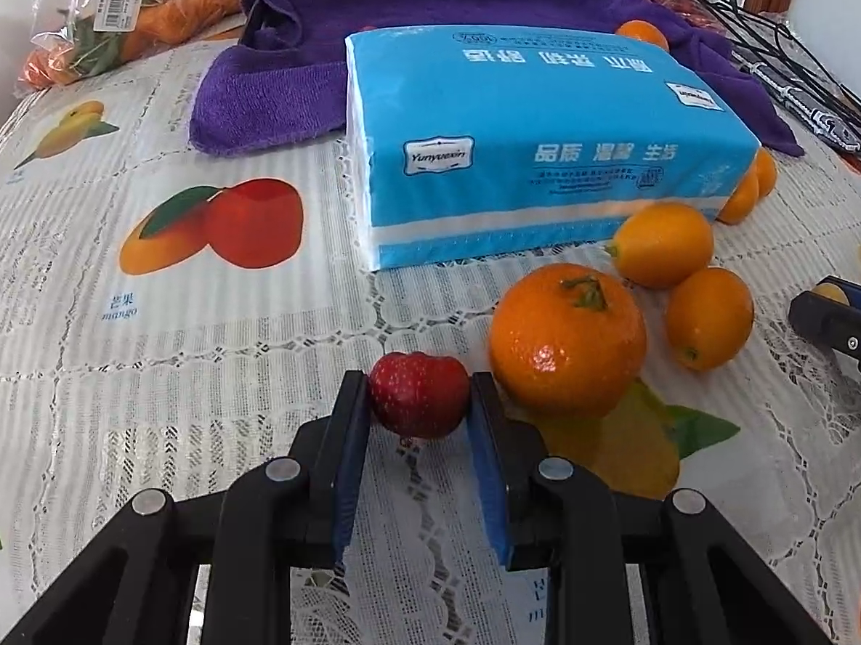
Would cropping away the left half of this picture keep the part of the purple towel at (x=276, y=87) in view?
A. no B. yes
A. no
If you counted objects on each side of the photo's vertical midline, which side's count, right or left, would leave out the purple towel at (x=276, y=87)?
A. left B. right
B. right
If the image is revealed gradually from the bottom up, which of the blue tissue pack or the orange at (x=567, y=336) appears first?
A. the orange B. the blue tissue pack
A. the orange
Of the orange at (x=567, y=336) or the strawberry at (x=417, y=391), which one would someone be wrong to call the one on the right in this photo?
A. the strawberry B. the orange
A. the strawberry
